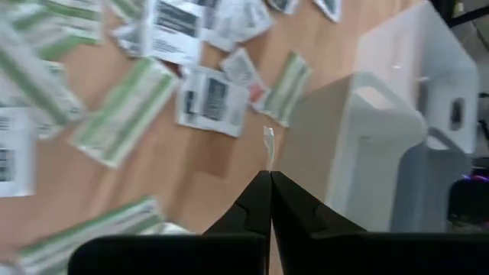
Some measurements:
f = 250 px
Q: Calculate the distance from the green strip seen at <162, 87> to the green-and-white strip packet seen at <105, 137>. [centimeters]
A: approximately 5.7 cm
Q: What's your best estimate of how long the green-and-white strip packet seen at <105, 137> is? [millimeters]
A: approximately 86 mm
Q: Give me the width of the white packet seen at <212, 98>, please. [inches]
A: approximately 2.5 in
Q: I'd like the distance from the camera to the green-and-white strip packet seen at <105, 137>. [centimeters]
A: approximately 17.5 cm
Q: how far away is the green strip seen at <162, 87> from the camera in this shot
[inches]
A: approximately 7.8 in
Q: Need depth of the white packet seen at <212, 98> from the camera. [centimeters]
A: approximately 21.9 cm
